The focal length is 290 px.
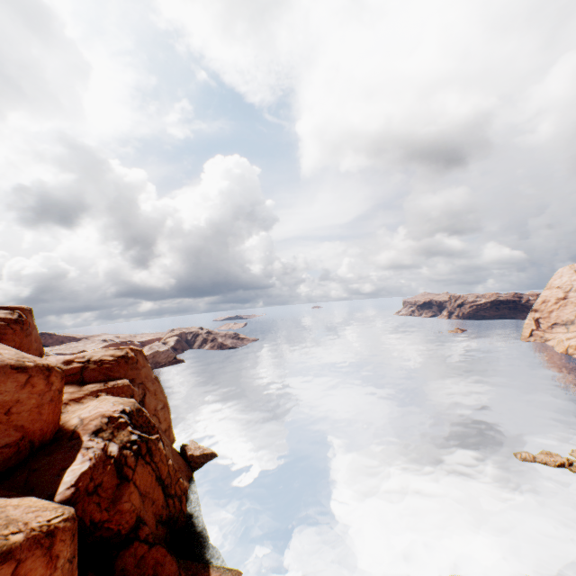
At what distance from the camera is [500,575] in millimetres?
25906

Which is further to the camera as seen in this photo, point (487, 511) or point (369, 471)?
point (369, 471)

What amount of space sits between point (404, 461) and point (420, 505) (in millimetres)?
8860

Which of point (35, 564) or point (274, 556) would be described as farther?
point (274, 556)

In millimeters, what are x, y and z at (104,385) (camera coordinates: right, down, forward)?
(-27822, 14834, 43750)

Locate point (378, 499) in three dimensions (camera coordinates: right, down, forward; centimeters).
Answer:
(1137, 2663, 3619)

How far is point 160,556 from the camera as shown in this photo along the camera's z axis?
25.5 meters

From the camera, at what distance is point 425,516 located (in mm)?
33094

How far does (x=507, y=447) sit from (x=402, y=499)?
2151 centimetres

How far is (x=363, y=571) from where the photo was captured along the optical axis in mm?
27297

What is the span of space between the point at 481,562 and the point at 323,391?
48901 mm

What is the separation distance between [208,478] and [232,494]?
6.05 m

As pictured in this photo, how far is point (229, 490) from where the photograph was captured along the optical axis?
40.5 meters

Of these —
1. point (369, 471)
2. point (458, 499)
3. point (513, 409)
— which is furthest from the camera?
point (513, 409)

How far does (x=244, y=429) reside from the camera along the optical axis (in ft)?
191

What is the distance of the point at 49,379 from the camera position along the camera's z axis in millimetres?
28875

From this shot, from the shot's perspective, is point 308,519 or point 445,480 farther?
point 445,480

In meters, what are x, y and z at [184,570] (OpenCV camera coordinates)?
(-9.45, 25.87, 26.41)

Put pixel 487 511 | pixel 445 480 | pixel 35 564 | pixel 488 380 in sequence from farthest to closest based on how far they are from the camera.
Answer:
pixel 488 380 > pixel 445 480 > pixel 487 511 > pixel 35 564

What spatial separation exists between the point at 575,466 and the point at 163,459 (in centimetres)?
5250

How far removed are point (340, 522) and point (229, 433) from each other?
30.0m

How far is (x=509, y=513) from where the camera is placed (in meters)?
32.4

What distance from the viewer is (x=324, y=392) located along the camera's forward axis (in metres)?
74.6
